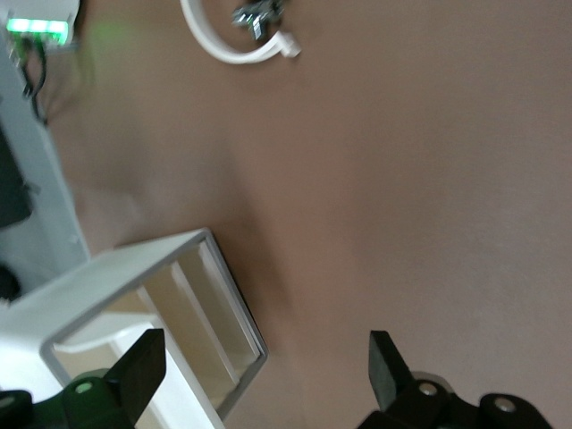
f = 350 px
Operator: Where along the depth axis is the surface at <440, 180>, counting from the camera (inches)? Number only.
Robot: 14.8
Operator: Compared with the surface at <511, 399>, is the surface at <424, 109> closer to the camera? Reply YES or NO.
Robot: NO
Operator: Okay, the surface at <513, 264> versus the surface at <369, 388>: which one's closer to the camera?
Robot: surface at <513, 264>
